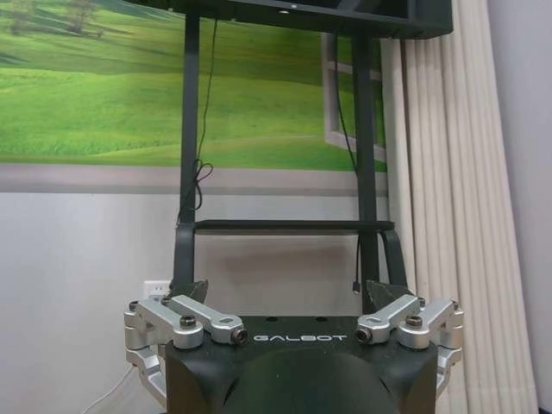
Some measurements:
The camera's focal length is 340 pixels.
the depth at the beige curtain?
99.8 centimeters
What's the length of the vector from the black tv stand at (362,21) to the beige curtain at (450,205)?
58.4 centimeters
